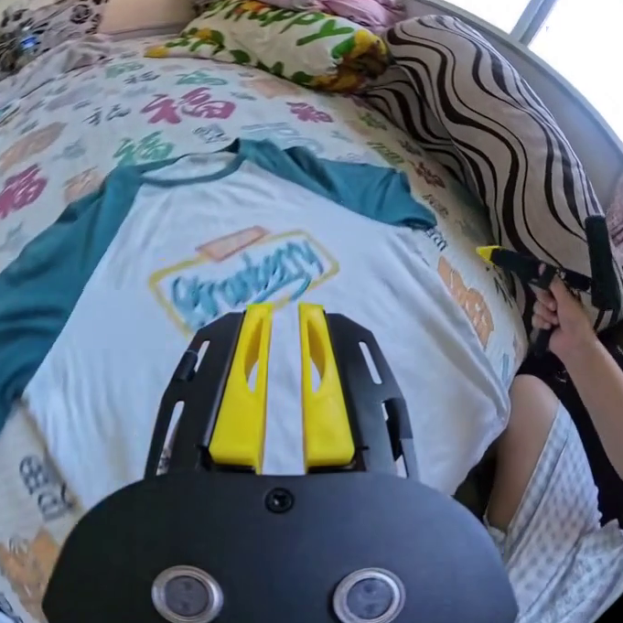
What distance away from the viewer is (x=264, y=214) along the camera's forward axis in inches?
12.64

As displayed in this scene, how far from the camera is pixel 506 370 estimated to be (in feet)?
1.191

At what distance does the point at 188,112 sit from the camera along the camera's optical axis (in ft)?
1.249

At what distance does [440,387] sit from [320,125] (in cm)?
57.8

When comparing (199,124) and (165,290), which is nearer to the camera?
(165,290)

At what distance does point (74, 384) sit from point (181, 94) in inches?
24.63

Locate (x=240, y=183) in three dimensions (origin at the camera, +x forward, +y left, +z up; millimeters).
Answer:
(332, 101, 184)

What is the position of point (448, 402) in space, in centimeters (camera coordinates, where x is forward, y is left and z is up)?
(29.9, -17.9, -11.9)

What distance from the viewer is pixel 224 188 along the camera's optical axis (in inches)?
12.54

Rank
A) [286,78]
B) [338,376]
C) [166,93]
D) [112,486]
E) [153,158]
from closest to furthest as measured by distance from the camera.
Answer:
[338,376] < [112,486] < [153,158] < [166,93] < [286,78]

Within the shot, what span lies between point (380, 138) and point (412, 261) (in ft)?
1.431

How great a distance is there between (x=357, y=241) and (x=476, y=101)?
19.21 inches

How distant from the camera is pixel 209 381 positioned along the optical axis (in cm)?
7.8

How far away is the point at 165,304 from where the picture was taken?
0.768ft

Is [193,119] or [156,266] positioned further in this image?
[193,119]

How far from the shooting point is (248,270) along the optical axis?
0.919ft

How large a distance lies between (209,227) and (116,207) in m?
0.130

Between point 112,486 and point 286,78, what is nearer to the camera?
point 112,486

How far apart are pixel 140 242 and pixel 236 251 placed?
4.58 inches

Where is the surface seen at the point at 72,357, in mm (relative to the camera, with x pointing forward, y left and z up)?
(180, 231, -48)

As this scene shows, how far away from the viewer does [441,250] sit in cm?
43.3

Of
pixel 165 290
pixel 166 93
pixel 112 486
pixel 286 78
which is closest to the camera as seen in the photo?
pixel 112 486

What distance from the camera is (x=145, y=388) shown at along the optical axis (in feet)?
0.655
